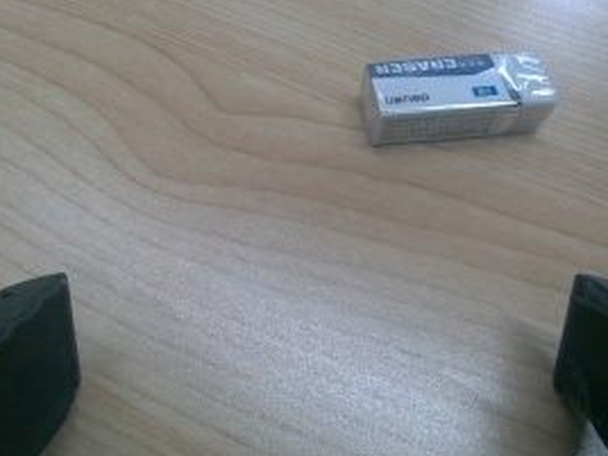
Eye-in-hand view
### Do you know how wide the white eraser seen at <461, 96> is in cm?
Somewhere near 1.9 centimetres.

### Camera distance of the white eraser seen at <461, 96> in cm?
Maybe 11.4 centimetres.

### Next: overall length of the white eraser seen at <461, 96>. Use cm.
4.4 centimetres or so.

